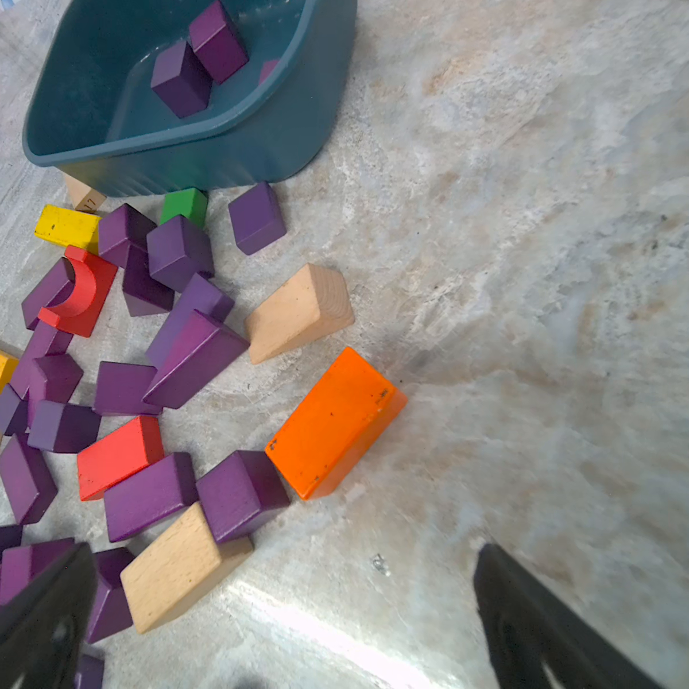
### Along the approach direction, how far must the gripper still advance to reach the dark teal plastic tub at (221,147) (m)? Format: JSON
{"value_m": 0.178}

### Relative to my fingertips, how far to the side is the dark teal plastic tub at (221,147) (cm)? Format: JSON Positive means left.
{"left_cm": 4.3}

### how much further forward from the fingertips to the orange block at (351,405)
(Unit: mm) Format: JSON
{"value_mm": 91}

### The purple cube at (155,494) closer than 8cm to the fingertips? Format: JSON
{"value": false}

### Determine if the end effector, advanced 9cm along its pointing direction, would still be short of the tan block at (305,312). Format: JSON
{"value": true}

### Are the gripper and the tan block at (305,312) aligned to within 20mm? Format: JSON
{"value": true}

